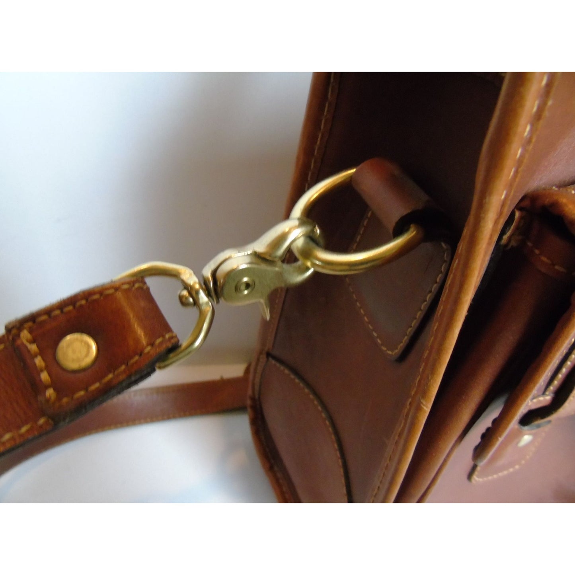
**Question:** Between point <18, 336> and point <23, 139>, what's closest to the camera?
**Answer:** Point <18, 336>

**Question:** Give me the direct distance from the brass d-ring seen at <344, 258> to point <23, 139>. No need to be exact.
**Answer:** 183 mm

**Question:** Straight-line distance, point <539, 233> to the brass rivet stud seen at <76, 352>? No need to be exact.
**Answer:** 145 mm

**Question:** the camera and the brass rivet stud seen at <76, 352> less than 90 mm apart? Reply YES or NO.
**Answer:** NO

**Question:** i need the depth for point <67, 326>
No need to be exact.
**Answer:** 186 mm

